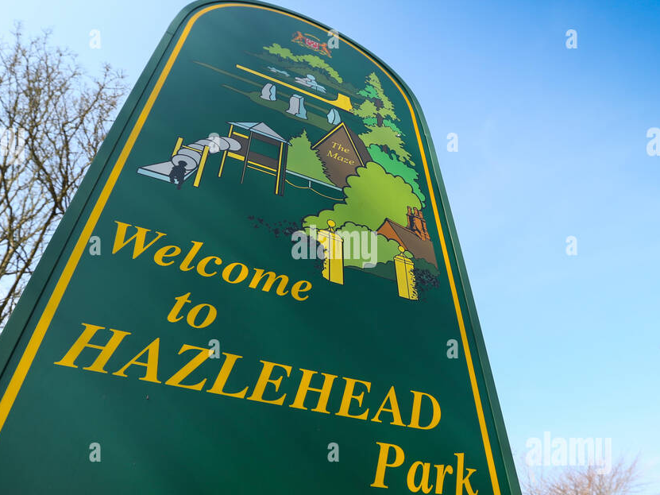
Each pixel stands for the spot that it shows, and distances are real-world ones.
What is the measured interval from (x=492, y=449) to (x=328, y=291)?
1499 mm

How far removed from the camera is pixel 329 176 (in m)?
3.81

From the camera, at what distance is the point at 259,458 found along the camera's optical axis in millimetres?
2088

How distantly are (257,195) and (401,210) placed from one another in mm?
1386

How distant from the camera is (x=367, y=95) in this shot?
16.7 feet

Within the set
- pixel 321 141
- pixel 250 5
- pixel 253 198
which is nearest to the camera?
pixel 253 198

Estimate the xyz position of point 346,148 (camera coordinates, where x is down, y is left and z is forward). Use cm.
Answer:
(-92, -16, 419)

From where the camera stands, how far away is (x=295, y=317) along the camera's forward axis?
2750mm

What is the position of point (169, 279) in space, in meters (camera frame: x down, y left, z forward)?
(0.19, 0.94, 2.54)

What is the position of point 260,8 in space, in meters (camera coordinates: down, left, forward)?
(-2.70, 0.79, 5.18)

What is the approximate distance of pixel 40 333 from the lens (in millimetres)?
2040

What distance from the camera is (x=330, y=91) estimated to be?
469cm

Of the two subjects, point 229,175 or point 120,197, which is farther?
point 229,175

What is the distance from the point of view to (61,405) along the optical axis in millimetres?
1876

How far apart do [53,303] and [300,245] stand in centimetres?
157

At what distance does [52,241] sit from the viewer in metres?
2.36

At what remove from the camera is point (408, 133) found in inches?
198

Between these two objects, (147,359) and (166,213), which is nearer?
(147,359)

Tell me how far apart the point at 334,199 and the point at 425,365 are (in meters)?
1.54

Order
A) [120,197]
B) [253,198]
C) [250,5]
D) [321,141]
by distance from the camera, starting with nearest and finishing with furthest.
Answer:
[120,197] → [253,198] → [321,141] → [250,5]

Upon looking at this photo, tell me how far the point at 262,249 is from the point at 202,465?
4.74ft

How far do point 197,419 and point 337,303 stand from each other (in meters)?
1.22

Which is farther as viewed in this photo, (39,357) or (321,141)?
(321,141)
